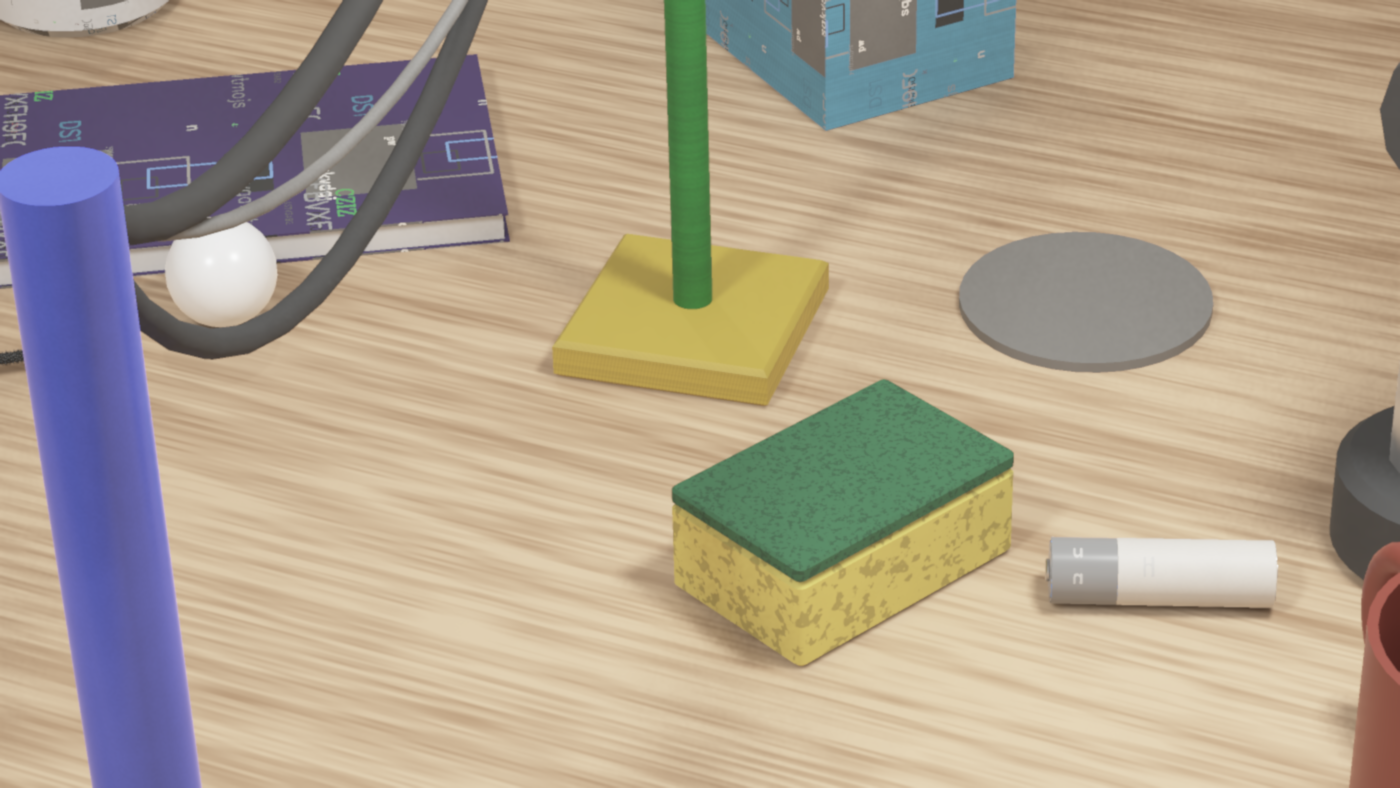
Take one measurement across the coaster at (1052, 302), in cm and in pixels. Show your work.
Physical span ~ 9.1 cm
Edge pixels: (959, 302), (1212, 302)
Span in the image = 1212 - 959 = 253 px
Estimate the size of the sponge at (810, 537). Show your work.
Physical span ~ 10.8 cm
Edge pixels: (695, 597), (997, 442)
Span in the image = sqrt((997 - 695)**2 + (597 - 442)**2) = 339 px
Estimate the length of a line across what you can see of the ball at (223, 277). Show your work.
Physical span ~ 3.8 cm
Edge pixels: (169, 291), (275, 265)
Span in the image = sqrt((275 - 169)**2 + (291 - 265)**2) = 109 px
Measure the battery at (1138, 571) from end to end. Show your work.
Physical span ~ 7.1 cm
Edge pixels: (1045, 570), (1276, 574)
Span in the image = sqrt((1276 - 1045)**2 + (574 - 570)**2) = 231 px
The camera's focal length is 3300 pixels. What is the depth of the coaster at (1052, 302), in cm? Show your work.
Distance = focal length * physical span / span in the image = 3300 * 9.1 / 253 = 118.7 cm
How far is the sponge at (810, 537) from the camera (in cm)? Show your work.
Distance = focal length * physical span / span in the image = 3300 * 10.8 / 339 = 105.1 cm
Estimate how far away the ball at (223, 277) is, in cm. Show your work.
Distance = focal length * physical span / span in the image = 3300 * 3.8 / 109 = 115.0 cm
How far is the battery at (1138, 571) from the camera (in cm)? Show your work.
Distance = focal length * physical span / span in the image = 3300 * 7.1 / 231 = 101.4 cm
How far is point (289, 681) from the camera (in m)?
1.02
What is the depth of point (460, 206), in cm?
123.6
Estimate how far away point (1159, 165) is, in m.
1.28
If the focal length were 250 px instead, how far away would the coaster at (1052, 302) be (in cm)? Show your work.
Distance = focal length * physical span / span in the image = 250 * 9.1 / 253 = 9.0 cm
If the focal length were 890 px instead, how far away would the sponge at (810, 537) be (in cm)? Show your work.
Distance = focal length * physical span / span in the image = 890 * 10.8 / 339 = 28.4 cm
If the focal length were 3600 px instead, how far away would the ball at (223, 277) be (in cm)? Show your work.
Distance = focal length * physical span / span in the image = 3600 * 3.8 / 109 = 125.5 cm
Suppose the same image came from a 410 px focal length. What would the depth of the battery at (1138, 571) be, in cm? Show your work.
Distance = focal length * physical span / span in the image = 410 * 7.1 / 231 = 12.6 cm
